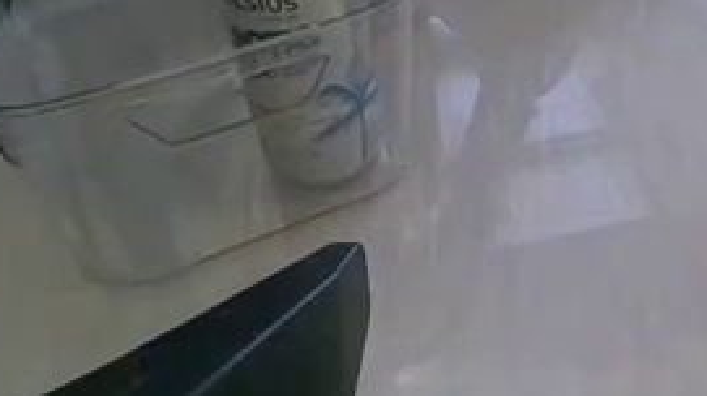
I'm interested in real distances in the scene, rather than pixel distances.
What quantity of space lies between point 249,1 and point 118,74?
0.20m

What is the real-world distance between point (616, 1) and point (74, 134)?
0.31 m

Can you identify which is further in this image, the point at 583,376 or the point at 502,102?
the point at 502,102

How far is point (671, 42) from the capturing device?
45.8 cm

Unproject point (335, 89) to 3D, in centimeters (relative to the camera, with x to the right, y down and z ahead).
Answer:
(-0.6, -4.5, 35.5)

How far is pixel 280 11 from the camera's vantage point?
32.3 centimetres

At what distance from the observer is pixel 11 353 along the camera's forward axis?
377 millimetres

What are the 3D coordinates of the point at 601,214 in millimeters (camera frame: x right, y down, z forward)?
(113, 8, 377)

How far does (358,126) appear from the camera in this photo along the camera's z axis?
375 mm

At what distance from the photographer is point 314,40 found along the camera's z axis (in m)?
0.33

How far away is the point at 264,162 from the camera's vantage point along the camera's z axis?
37.3 cm

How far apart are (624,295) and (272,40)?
0.17m

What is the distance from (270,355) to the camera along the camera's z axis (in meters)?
0.08

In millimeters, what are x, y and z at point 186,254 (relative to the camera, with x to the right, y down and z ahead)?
(-68, 23, 395)

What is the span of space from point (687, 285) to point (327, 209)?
167 millimetres

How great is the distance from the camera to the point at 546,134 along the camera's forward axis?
42.0cm

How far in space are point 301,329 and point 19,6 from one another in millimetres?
525

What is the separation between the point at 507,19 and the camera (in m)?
0.49

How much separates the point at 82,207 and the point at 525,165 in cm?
19.1

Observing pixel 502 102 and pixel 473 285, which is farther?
pixel 502 102
